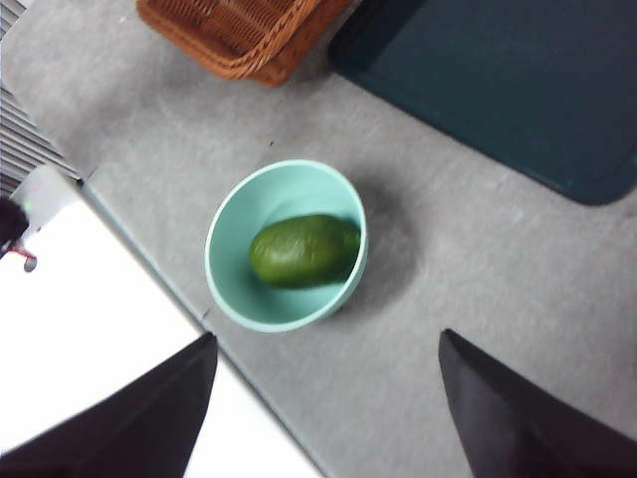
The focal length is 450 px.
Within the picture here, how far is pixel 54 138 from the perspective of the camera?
1.716 ft

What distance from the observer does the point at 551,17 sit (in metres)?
0.34

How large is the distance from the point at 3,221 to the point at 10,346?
12.8 centimetres

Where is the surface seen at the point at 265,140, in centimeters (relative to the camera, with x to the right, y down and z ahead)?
(-5.6, -8.9, 41.1)

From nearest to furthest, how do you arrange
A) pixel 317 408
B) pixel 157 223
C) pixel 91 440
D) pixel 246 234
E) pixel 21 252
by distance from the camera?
pixel 91 440 → pixel 317 408 → pixel 246 234 → pixel 157 223 → pixel 21 252

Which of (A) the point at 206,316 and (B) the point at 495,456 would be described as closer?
(B) the point at 495,456

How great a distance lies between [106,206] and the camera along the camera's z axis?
0.46m

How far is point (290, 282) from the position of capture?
315 millimetres

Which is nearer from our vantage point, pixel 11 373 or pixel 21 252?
pixel 11 373

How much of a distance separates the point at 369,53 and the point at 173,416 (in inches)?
14.36

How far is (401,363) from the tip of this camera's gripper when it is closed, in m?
0.20

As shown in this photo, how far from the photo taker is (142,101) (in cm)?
48.7

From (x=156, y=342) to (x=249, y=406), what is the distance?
0.348 ft

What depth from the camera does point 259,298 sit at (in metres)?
0.33

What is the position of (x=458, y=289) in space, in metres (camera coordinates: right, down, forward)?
(0.091, 0.036, 0.309)

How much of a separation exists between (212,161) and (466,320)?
26.9 centimetres

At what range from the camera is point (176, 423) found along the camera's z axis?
97mm

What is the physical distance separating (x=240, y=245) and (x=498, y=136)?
0.682 ft

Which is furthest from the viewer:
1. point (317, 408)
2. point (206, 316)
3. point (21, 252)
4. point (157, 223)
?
point (21, 252)

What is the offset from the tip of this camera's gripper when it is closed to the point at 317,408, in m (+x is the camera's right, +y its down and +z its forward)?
(-0.008, 0.092, 0.197)

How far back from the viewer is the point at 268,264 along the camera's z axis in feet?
1.03

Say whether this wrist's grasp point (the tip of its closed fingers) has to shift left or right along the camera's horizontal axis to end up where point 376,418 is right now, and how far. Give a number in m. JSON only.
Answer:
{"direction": "right", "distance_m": 0.033}

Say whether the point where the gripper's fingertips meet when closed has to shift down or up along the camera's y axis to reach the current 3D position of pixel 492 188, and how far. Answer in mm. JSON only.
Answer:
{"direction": "up", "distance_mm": 65}

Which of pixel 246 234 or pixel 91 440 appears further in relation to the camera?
pixel 246 234

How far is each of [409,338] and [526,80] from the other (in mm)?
209

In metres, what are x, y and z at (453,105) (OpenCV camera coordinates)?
(0.098, -0.103, 0.349)

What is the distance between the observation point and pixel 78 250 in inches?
17.82
